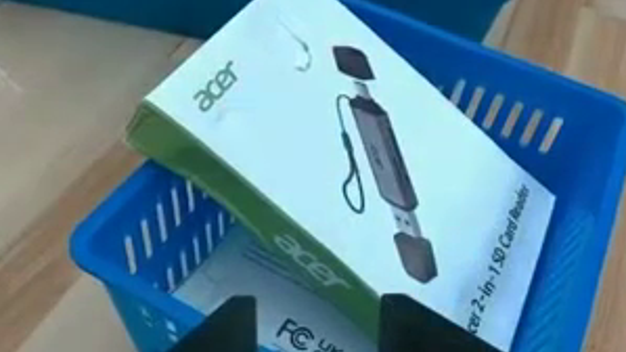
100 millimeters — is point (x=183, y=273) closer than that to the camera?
No.
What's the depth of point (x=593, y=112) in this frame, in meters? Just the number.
0.23
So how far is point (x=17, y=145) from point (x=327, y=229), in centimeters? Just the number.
15
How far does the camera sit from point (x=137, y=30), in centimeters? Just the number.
32
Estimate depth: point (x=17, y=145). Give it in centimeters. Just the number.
25
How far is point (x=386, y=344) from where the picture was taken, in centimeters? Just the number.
10
